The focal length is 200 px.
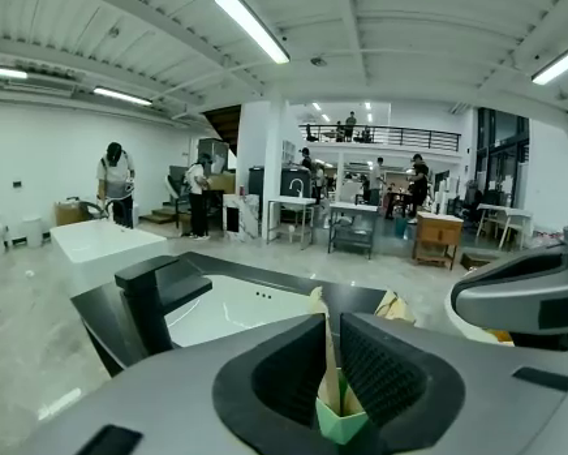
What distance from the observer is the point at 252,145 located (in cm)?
433.6

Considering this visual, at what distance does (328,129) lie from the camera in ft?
16.412

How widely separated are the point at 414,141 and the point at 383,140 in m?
1.100

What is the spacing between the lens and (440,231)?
2.360 meters

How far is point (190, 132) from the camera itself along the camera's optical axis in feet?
18.699

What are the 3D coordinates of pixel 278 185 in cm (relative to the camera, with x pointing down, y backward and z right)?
(-78.6, -372.6, -12.3)

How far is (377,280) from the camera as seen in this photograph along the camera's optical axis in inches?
89.78

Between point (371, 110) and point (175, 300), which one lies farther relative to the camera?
point (371, 110)

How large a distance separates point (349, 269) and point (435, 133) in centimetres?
550.0

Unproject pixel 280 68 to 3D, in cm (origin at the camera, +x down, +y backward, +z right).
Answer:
(-277.8, -293.8, -18.7)

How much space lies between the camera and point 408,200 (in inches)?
170.08

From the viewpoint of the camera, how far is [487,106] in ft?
6.182

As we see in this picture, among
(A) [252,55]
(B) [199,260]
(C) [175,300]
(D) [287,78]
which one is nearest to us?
(C) [175,300]

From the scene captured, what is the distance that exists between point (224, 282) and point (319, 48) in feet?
10.619

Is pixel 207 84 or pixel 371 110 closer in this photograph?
pixel 207 84

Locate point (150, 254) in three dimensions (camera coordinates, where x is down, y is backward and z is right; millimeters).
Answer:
(228, -1572, -1122)

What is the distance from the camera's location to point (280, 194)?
3813mm

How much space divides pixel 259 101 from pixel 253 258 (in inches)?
127.49

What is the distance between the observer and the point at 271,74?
3206mm

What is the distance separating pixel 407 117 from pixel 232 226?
5.827 meters

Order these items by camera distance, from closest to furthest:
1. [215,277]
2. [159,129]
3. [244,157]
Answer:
[215,277] < [244,157] < [159,129]

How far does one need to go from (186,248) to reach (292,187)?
2136 millimetres

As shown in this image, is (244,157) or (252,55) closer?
(252,55)
